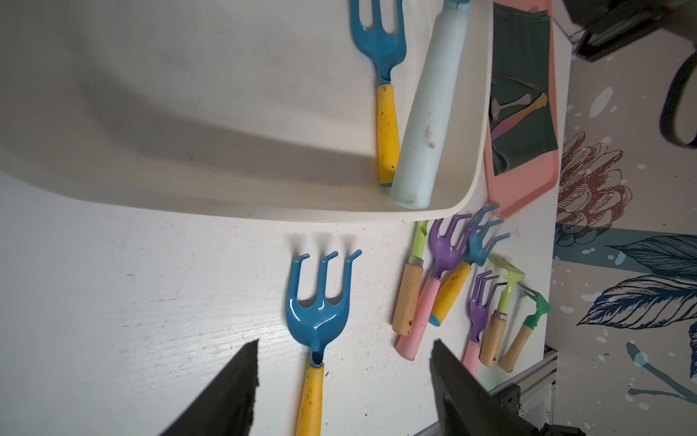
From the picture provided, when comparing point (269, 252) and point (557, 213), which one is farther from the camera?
point (557, 213)

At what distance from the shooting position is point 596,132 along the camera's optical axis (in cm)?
58.9

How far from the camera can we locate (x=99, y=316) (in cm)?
16.6

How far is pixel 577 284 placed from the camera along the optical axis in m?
0.60

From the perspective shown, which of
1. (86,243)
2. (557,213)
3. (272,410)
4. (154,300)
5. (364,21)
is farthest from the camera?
(557,213)

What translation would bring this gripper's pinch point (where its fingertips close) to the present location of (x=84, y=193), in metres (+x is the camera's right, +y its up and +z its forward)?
(-0.109, 0.058, 0.007)

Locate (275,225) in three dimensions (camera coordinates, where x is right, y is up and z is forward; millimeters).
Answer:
(-63, -11, 227)

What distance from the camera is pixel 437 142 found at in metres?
0.14

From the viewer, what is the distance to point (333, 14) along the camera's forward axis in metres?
0.24

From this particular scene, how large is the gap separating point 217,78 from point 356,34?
0.15 m

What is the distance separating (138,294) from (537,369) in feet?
2.54

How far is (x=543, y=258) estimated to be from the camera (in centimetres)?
55.5

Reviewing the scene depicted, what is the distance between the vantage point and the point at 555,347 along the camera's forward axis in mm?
633

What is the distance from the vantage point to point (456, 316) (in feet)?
1.27

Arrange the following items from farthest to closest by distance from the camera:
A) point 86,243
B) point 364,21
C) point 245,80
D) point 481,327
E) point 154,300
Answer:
point 481,327
point 364,21
point 245,80
point 154,300
point 86,243

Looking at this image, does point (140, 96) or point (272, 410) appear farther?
point (272, 410)

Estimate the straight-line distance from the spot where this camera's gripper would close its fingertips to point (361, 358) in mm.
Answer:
225

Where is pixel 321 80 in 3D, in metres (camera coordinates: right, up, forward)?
(-0.023, 0.121, 0.239)

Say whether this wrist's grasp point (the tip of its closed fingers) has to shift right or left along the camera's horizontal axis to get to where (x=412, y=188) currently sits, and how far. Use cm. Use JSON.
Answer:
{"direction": "right", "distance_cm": 4.2}

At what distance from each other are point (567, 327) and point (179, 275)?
84.4cm

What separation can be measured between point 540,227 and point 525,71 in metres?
0.30

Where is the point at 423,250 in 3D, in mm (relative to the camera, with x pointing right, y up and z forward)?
(101, -45, 313)

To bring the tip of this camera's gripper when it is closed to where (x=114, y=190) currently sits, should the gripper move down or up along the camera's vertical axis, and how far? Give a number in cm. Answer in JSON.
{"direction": "up", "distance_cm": 5.9}

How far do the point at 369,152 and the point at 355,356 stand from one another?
0.724ft

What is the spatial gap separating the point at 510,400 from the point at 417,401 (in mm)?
280

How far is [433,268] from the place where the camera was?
0.34 metres

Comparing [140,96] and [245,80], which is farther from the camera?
[245,80]
